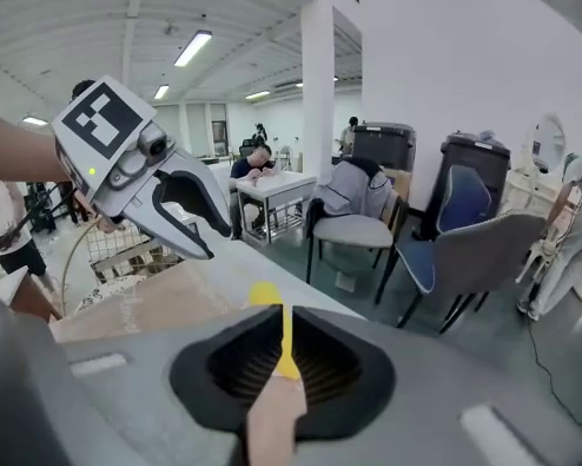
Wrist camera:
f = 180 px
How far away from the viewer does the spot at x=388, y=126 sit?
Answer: 142.5 centimeters.
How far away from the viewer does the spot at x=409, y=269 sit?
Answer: 75.4 centimeters.
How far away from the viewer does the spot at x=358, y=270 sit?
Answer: 154.4 centimeters.
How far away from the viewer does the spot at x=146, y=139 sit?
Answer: 12.9 centimeters.
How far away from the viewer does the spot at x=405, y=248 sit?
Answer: 89.2 centimeters.
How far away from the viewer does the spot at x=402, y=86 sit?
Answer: 168.1 centimeters.
